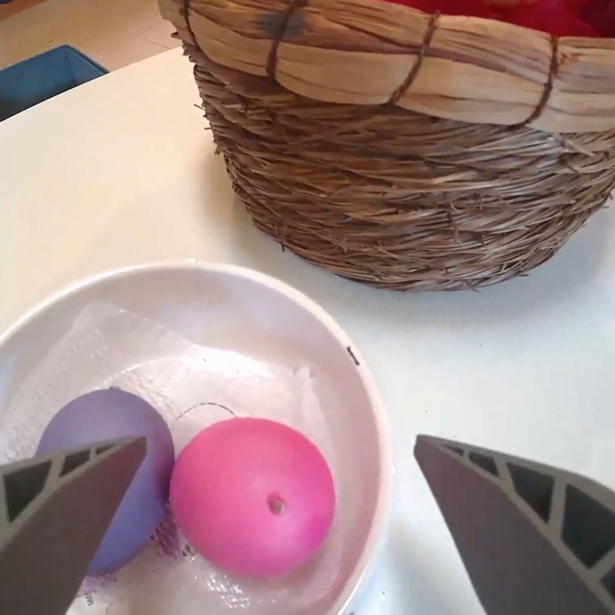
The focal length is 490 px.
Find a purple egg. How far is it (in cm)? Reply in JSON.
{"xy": [109, 413], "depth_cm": 13.7}
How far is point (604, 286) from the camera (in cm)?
23.5
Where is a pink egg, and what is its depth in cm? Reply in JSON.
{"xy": [250, 480], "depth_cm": 11.7}
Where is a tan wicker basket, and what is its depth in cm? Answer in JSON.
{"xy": [413, 150], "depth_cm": 15.9}
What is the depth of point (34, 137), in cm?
31.7
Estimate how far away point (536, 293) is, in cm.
23.3
